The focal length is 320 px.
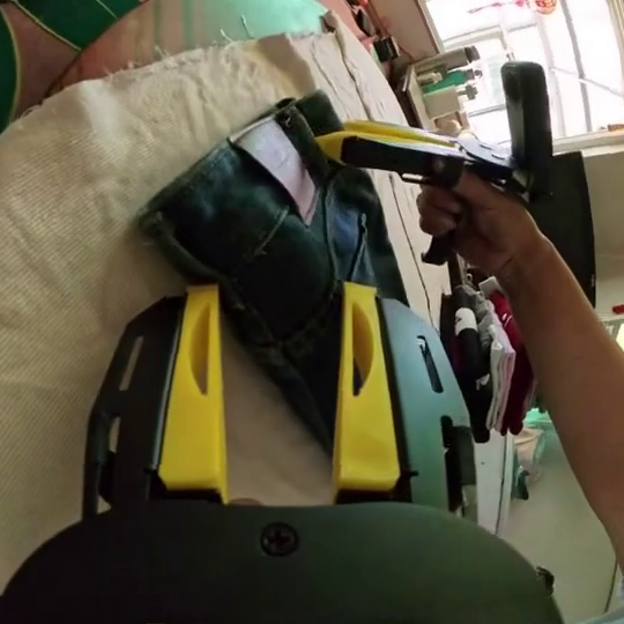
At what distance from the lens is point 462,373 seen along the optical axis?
700 millimetres

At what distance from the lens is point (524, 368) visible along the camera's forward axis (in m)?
0.691

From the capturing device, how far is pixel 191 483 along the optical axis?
0.061 meters

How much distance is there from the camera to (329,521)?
51 millimetres

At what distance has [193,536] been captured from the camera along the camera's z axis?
0.046 m

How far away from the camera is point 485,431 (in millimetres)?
794

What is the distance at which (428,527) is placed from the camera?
51 mm

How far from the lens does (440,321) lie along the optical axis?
0.841 m

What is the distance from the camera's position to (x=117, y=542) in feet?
0.139
